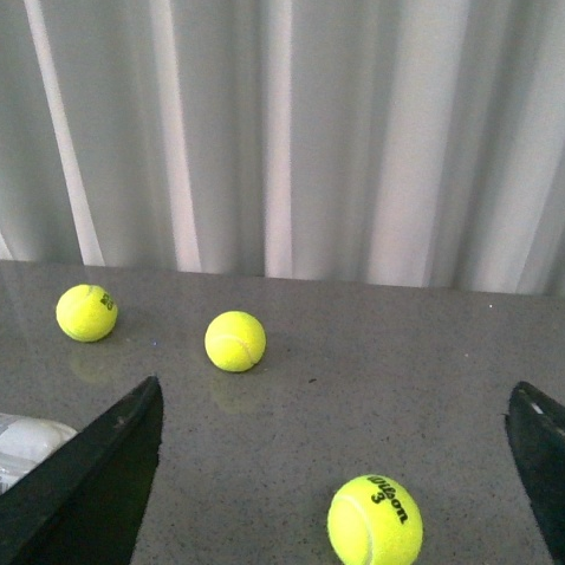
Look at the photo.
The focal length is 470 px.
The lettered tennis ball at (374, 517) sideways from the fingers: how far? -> 4.8 cm right
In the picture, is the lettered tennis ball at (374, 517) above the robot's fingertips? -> no
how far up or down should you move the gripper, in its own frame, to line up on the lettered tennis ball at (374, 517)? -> 21.7 cm down
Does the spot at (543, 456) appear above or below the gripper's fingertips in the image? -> below
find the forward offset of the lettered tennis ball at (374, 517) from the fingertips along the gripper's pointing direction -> 11.6 cm
